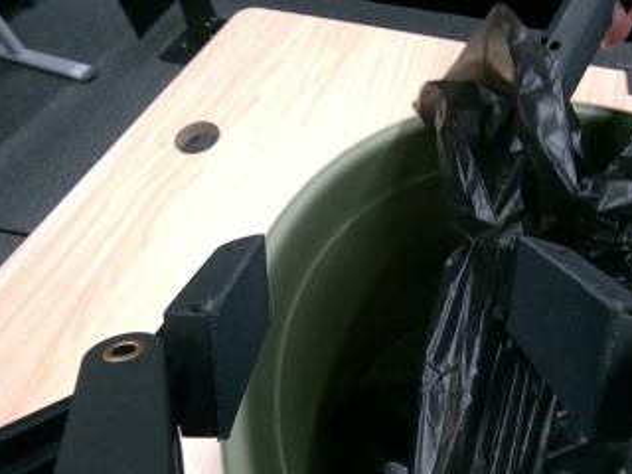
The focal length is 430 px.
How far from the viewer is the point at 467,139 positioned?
0.144m

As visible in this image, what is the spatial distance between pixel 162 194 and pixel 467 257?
37.5 centimetres

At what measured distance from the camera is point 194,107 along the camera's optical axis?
509mm

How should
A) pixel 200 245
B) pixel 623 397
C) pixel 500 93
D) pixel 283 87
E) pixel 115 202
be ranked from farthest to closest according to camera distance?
1. pixel 283 87
2. pixel 115 202
3. pixel 200 245
4. pixel 500 93
5. pixel 623 397

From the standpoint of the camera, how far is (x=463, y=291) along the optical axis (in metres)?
0.121

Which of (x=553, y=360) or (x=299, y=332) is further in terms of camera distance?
(x=299, y=332)

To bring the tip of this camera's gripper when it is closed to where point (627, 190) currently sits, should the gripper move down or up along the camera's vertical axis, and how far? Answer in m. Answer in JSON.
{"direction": "up", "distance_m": 0.022}

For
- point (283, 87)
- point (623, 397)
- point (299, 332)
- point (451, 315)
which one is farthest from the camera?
point (283, 87)

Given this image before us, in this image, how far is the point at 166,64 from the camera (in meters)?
1.700

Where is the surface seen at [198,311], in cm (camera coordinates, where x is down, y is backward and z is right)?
(1.2, -7.3, -1.9)

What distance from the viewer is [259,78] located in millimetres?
525

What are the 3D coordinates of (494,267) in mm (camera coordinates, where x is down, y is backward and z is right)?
(9, -117, 50)

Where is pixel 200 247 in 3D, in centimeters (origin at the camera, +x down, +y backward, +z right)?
(1.0, -39.9, -10.4)

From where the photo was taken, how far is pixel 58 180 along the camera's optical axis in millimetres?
1435

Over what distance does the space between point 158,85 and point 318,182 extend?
5.476 feet

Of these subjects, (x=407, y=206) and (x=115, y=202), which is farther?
(x=115, y=202)

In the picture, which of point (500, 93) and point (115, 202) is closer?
point (500, 93)

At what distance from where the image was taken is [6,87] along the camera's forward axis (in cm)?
174.6

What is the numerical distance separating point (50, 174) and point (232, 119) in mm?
1228

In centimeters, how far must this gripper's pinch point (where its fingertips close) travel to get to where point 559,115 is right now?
7.7

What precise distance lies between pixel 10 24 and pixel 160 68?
2.819ft

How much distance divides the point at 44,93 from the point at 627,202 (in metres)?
1.997

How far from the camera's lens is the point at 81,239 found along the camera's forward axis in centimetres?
42.3

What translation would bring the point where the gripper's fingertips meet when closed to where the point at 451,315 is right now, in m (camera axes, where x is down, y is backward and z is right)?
(0.015, -0.007, 0.019)

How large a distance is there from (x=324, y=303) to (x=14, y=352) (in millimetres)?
310

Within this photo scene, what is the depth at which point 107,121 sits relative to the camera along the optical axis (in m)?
1.560

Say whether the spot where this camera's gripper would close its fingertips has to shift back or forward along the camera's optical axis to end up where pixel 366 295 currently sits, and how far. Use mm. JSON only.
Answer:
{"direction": "forward", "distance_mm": 108}
